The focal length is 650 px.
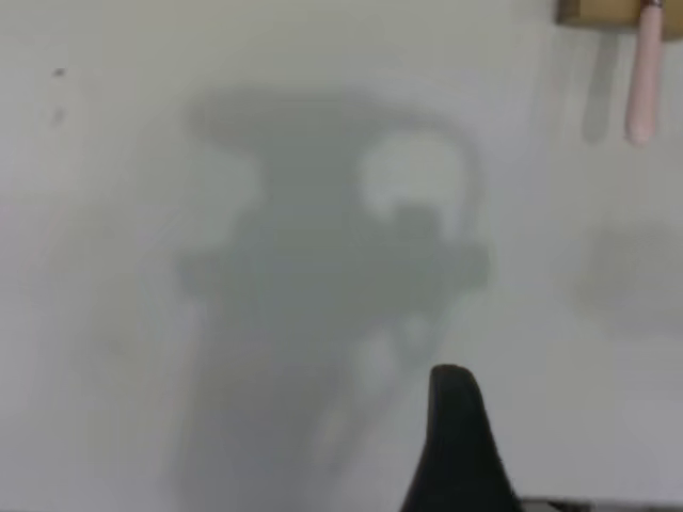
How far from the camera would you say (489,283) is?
0.339 metres

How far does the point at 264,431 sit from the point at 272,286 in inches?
3.04

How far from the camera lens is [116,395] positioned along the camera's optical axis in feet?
1.106

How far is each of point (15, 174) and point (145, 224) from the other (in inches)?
2.59

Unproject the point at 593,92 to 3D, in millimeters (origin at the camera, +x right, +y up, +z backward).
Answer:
(123, 86, -330)

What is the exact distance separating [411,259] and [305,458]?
0.119 m

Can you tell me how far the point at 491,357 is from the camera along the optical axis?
344mm

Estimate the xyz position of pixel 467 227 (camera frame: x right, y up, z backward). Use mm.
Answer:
(61, 18, -335)

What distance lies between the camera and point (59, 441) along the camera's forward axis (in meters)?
0.339

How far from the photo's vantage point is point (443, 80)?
32.6 centimetres

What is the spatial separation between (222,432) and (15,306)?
121mm

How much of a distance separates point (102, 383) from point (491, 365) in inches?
7.90

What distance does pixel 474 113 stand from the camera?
32.8 centimetres

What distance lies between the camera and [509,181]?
333 millimetres

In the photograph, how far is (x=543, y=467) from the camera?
354 millimetres

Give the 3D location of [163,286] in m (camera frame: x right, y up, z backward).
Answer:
(-0.093, -0.011, -0.331)

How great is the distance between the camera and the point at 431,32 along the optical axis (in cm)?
32.3

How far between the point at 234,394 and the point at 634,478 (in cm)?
22.0
